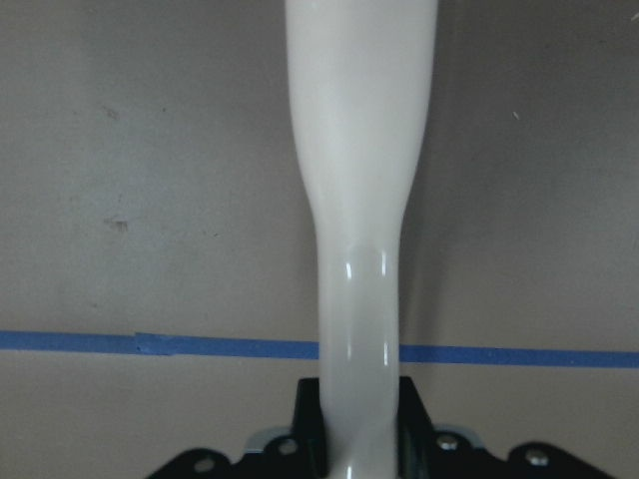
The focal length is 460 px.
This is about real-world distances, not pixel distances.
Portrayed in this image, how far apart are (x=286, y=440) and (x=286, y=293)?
10.0 centimetres

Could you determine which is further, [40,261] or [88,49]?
[40,261]

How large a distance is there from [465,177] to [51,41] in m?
0.170

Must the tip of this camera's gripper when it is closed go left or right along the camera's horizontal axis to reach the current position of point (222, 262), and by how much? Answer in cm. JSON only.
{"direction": "left", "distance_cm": 5.6}

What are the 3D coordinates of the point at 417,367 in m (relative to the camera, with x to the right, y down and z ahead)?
(0.046, 0.066, 0.230)

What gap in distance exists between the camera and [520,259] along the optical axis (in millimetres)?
217

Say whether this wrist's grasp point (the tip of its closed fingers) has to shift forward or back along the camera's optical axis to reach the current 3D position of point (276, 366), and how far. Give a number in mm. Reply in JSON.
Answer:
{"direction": "forward", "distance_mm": 62}

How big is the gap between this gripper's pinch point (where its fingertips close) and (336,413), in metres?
0.025

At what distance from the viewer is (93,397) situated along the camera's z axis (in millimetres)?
217

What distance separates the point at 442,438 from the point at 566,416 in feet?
0.588

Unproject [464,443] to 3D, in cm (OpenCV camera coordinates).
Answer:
(3.4, 5.1, 11.2)

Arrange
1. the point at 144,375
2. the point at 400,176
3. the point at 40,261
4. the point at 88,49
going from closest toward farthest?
1. the point at 400,176
2. the point at 88,49
3. the point at 40,261
4. the point at 144,375

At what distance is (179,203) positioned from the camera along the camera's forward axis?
0.191 meters

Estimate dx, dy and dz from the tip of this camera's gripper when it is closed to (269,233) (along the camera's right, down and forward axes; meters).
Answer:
(-0.035, -0.061, 0.040)

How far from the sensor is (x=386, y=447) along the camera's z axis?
0.454 ft

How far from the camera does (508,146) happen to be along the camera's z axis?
0.648 feet

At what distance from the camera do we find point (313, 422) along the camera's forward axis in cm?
12.7

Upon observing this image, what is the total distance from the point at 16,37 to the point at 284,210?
116 millimetres

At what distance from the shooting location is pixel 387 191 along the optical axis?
138 millimetres

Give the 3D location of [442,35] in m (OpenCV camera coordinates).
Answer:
(0.046, -0.078, 0.180)

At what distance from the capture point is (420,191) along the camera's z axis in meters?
0.200

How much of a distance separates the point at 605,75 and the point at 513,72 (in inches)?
1.60

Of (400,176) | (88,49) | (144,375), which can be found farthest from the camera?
(144,375)

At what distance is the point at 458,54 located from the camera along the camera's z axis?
0.183 metres

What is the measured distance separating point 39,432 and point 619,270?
291 mm

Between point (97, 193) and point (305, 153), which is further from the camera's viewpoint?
point (97, 193)

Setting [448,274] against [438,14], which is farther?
[448,274]
